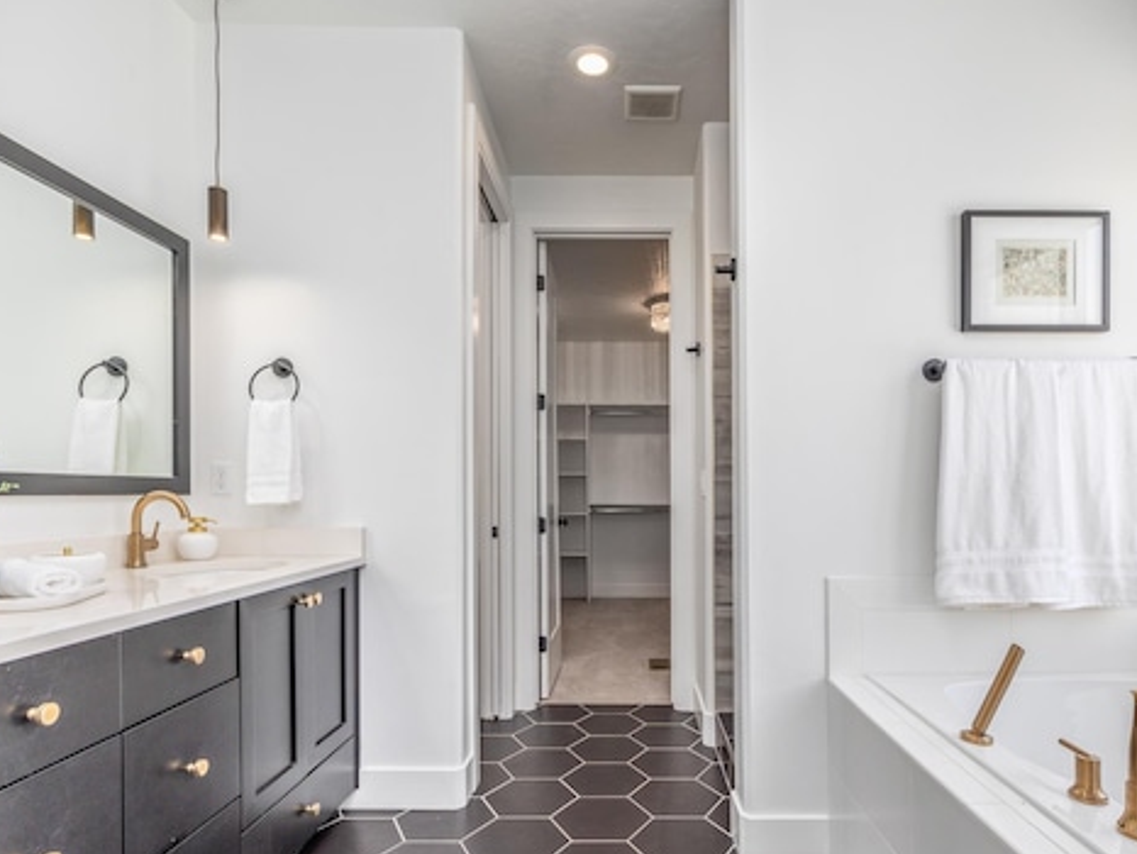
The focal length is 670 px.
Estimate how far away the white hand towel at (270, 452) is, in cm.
206.2
